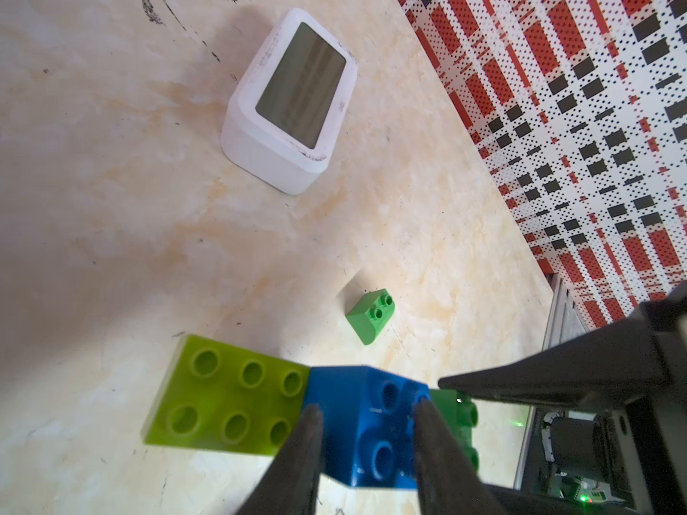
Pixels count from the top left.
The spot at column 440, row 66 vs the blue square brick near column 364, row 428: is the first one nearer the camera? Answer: no
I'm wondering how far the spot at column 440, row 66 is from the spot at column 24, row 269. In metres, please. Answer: 0.568 metres
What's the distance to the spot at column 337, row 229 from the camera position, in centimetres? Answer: 27.2 centimetres
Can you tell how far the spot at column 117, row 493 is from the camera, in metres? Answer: 0.155 metres
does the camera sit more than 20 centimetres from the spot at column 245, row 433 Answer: no
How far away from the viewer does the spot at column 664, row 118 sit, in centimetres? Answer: 35.4 centimetres
